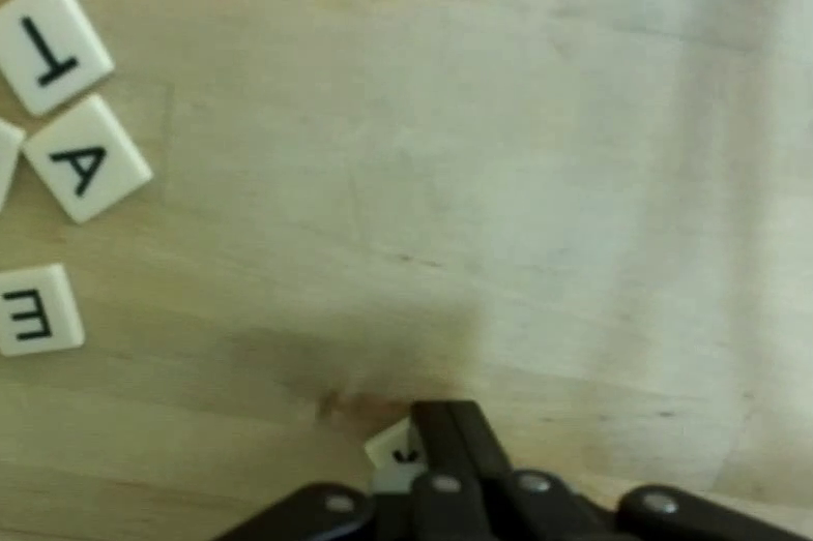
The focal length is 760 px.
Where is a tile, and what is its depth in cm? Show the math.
Position in the image: (84, 156)
Opposite edges: (48, 187), (126, 133)
Apparent span = √((126 - 48)² + (187 - 133)²) = 95 px
Real span ≈ 1.9 cm
Depth = focal length · real span / apparent span = 760 · 1.9 / 95 = 15.2 cm
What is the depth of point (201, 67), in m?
0.14
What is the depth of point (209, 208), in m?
0.15
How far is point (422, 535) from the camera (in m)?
0.11
